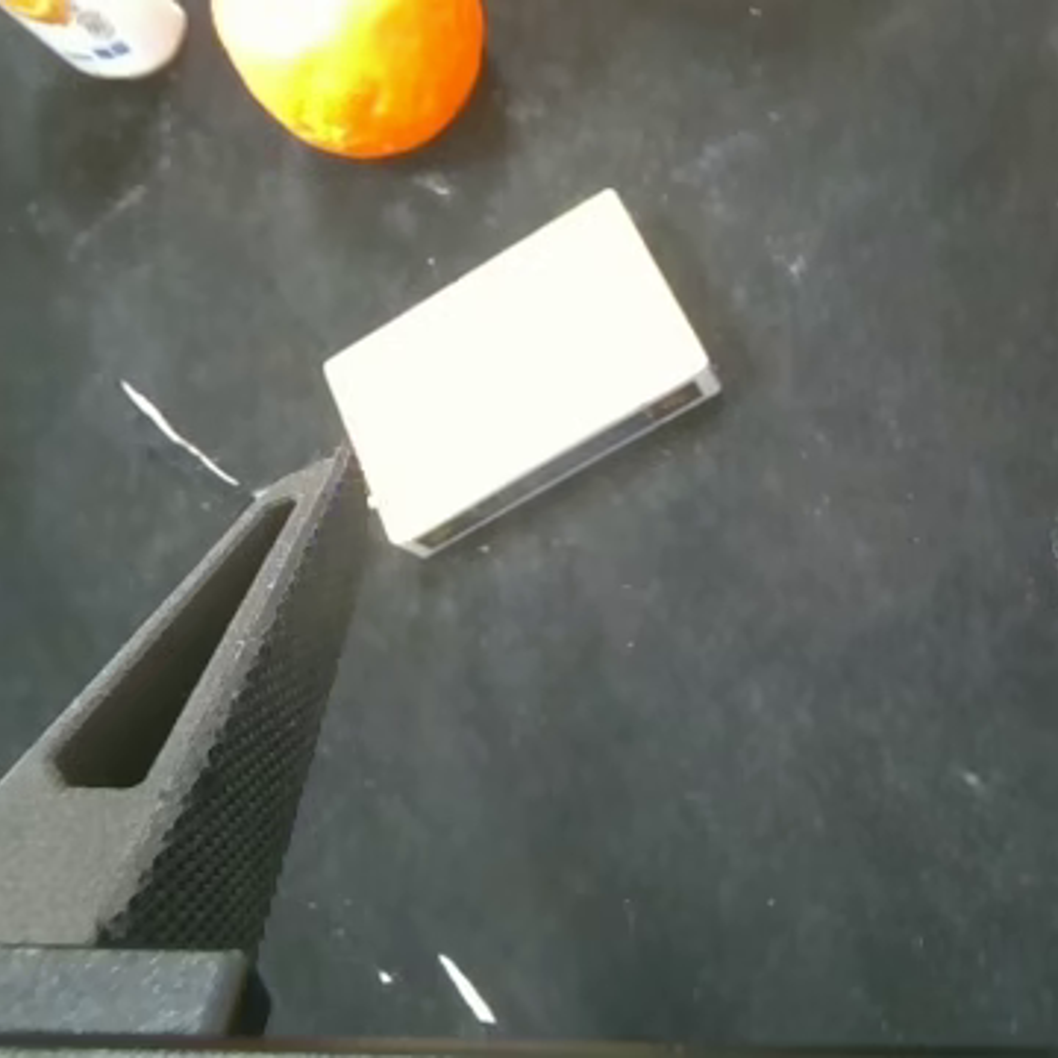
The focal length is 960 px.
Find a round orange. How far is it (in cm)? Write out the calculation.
Pixel: (357, 69)
Edges: (245, 79), (474, 79)
Apparent size = 474 - 245 = 229 px
True size ≈ 6.5 cm
Distance from the camera = focal length * true size / apparent size = 960 * 6.5 / 229 = 27.2 cm
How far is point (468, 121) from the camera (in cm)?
30.5
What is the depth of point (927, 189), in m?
0.254
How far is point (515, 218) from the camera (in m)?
0.291
